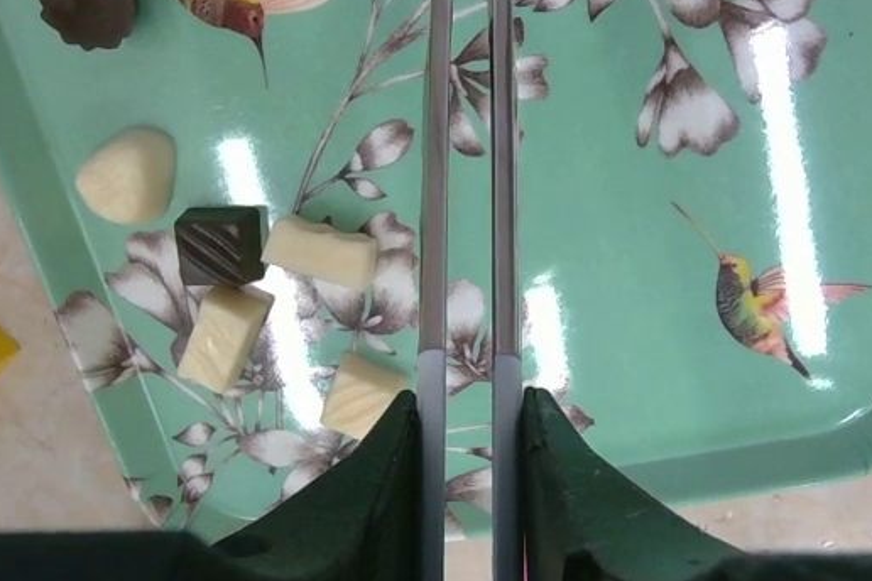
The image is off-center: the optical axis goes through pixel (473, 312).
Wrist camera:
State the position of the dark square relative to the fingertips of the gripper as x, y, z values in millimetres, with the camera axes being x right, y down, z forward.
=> (-85, -46, 98)
